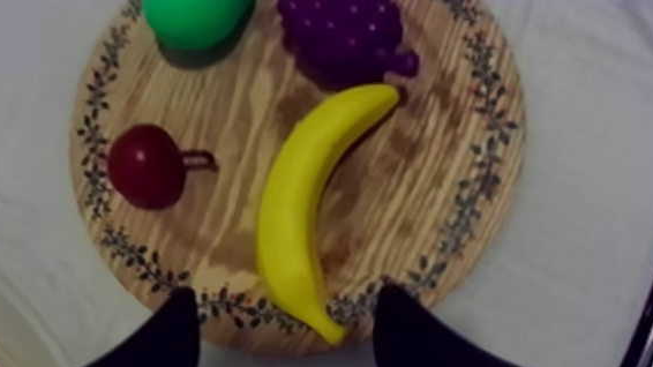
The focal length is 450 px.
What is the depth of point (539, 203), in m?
0.26
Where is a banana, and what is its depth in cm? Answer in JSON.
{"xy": [348, 113], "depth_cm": 26.6}
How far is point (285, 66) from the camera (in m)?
0.31
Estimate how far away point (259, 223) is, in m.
0.26
